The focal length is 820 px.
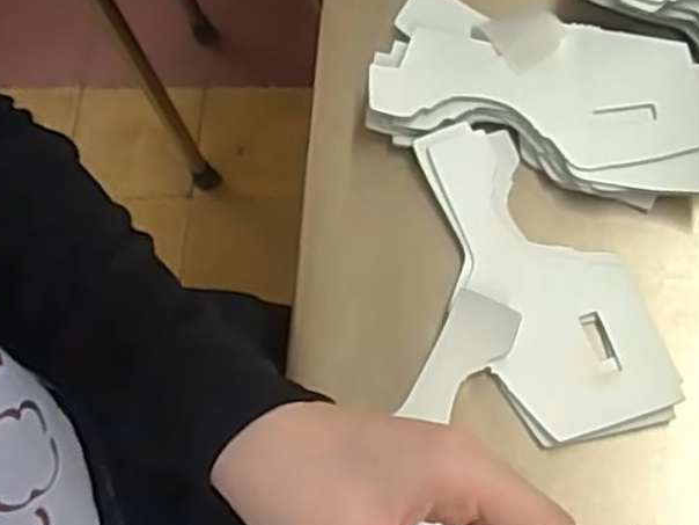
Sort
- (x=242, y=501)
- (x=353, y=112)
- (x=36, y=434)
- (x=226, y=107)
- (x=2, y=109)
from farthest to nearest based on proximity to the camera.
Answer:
(x=226, y=107)
(x=353, y=112)
(x=2, y=109)
(x=36, y=434)
(x=242, y=501)

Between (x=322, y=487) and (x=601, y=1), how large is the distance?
32.5 cm

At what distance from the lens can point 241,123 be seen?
1.337 m

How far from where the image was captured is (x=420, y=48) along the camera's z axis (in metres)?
0.478

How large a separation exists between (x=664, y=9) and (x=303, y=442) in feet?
1.086

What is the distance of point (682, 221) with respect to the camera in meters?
0.425

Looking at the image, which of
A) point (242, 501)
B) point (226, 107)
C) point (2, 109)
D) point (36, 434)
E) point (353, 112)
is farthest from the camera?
point (226, 107)

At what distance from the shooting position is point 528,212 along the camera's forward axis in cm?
44.2

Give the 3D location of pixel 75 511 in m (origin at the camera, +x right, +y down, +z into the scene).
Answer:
(-0.106, 0.100, 0.352)

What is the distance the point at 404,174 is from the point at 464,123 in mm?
44

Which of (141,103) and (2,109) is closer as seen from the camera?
(2,109)

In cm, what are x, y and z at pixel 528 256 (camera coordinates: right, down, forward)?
(9.6, -0.3, 43.0)

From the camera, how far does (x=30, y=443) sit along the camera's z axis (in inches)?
12.91

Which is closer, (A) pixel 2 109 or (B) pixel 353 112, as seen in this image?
(A) pixel 2 109

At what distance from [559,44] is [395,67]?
0.092 metres

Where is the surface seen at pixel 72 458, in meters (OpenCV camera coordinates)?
(-0.106, 0.078, 0.350)

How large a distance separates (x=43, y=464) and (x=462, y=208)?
0.763 ft

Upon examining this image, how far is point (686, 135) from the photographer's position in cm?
42.0

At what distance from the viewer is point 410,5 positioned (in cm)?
49.1

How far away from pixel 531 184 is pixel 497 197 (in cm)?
2.2

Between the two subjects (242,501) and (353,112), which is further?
(353,112)

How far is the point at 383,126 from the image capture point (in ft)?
1.522

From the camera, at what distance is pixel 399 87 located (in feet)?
1.525
